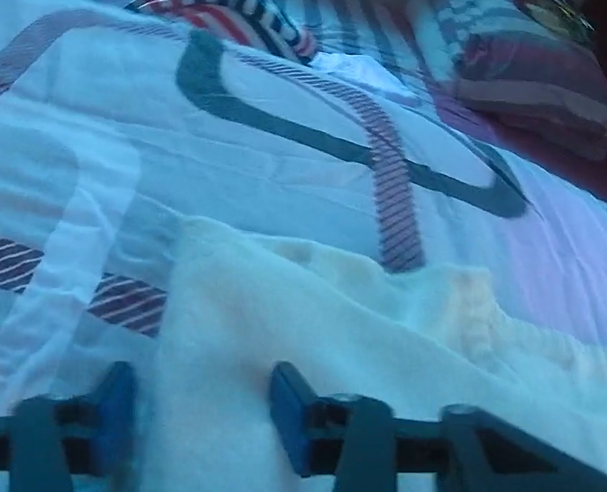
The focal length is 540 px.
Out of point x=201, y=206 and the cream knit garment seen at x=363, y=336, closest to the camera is the cream knit garment seen at x=363, y=336.
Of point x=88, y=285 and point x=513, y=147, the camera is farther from point x=513, y=147.
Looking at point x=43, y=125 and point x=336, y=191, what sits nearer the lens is point x=43, y=125.
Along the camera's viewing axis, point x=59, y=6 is 33.3 cm out.
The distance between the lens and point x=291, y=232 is 24.8 cm.
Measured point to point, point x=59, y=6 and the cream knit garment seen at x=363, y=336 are 31.8 cm apart.
